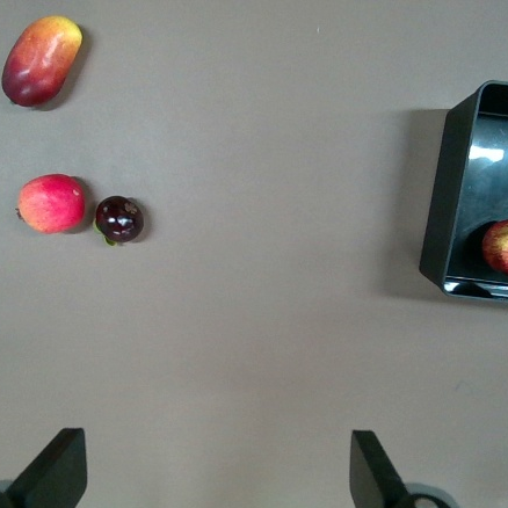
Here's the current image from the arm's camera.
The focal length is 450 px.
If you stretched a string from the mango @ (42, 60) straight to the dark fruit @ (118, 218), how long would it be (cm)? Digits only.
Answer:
20.4
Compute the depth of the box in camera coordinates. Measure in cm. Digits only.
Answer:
57.6
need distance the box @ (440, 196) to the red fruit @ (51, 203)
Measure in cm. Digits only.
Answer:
49.0
